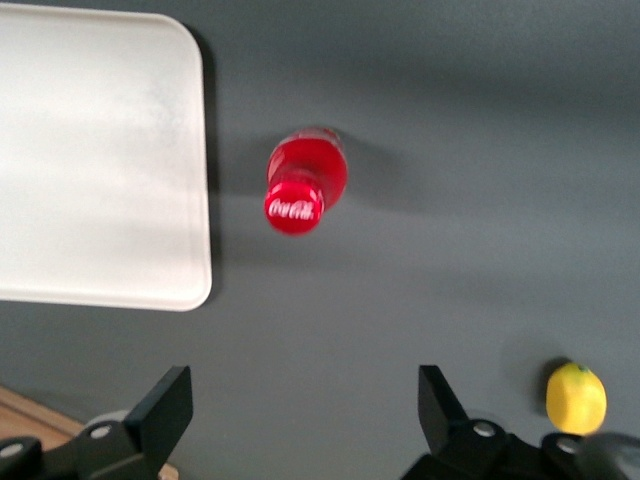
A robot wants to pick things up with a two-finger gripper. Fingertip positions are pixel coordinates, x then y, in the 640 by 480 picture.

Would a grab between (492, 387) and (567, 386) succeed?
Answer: No

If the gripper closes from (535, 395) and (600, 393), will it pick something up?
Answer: Yes

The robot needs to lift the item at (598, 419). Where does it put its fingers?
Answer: [[528, 395], [608, 388]]

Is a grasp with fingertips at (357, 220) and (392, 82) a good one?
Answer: No

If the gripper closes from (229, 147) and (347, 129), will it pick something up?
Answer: No

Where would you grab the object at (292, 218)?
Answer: [[252, 165], [348, 193]]

